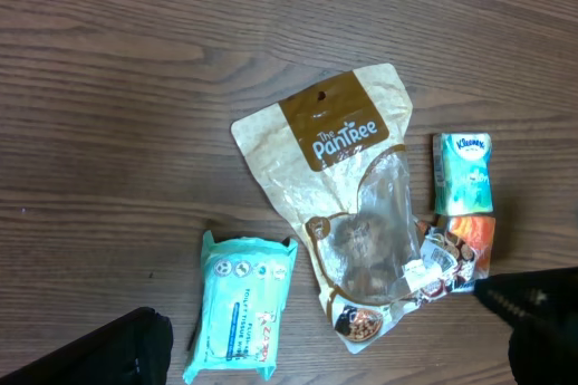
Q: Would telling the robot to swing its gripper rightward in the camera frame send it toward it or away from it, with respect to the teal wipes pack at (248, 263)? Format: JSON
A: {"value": "away from it"}
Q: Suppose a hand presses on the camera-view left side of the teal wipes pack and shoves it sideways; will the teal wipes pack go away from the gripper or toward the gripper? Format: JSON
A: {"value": "toward the gripper"}
